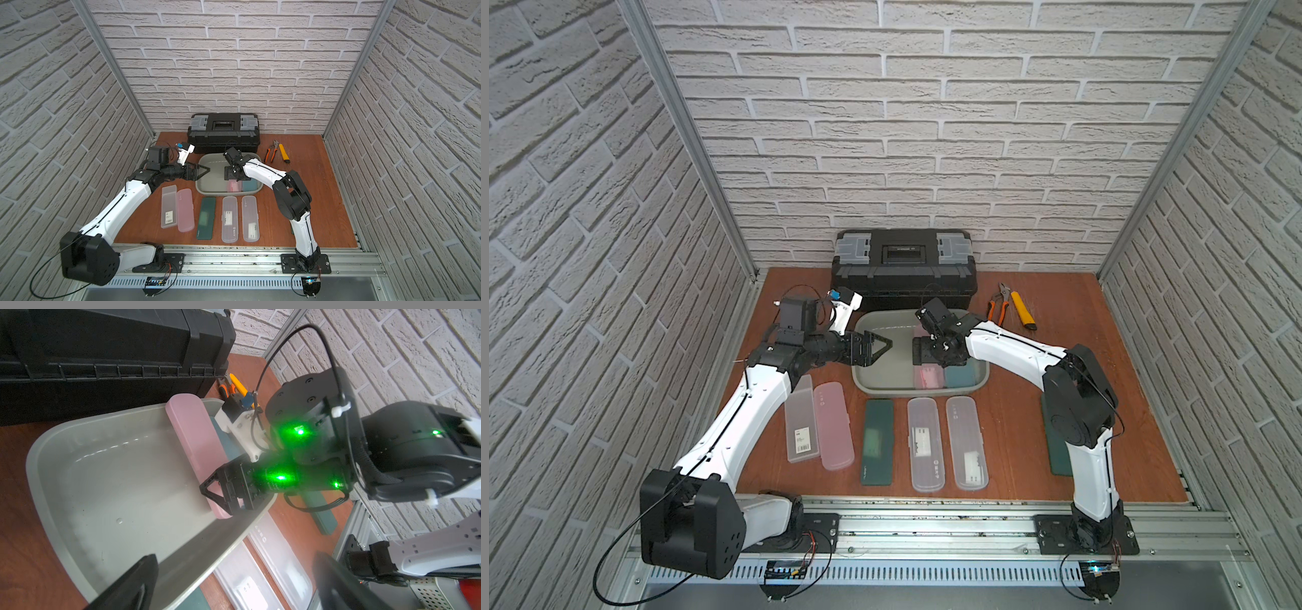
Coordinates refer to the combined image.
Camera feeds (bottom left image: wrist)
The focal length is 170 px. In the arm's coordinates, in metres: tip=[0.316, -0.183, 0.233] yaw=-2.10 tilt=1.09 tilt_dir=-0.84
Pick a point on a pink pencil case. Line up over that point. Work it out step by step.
Pink pencil case: at (192, 434)
Where the gripper would land: (164, 566)
Error right in the image ~ -0.005 m (as if seen from straight overhead; perspective puts the point's pixel right of the landing spot)
Error up in the image ~ 0.187 m
Image right, in the arm's axes = (cos(yaw), sin(yaw)) = (cos(-2.10), sin(-2.10)) = (-0.505, -0.863)
Image up, in the arm's axes = (-sin(yaw), cos(yaw)) = (0.863, -0.505)
Move = error right * image right + error up * image up = -0.005 * (-0.505, -0.863) + 0.187 * (0.863, -0.505) = (0.164, -0.090) m
Goal = tip + move = (0.316, -0.183) + (0.164, -0.090) = (0.480, -0.273) m
Distance to move = sqrt(0.164**2 + (-0.090)**2) = 0.187 m
Lined up before moving (within 0.02 m)? 0.187 >= 0.02, so no
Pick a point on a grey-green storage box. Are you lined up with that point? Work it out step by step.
Grey-green storage box: at (65, 465)
Where the gripper would land: (164, 566)
Error right in the image ~ -0.156 m
Error up in the image ~ 0.112 m
Image right, in the arm's axes = (cos(yaw), sin(yaw)) = (cos(-2.10), sin(-2.10)) = (-0.505, -0.863)
Image up, in the arm's axes = (-sin(yaw), cos(yaw)) = (0.863, -0.505)
Move = error right * image right + error up * image up = -0.156 * (-0.505, -0.863) + 0.112 * (0.863, -0.505) = (0.175, 0.078) m
Goal = tip + move = (0.316, -0.183) + (0.175, 0.078) = (0.491, -0.105) m
Distance to move = sqrt(0.175**2 + 0.078**2) = 0.192 m
Lined up (within 0.02 m)? 0.192 >= 0.02, so no
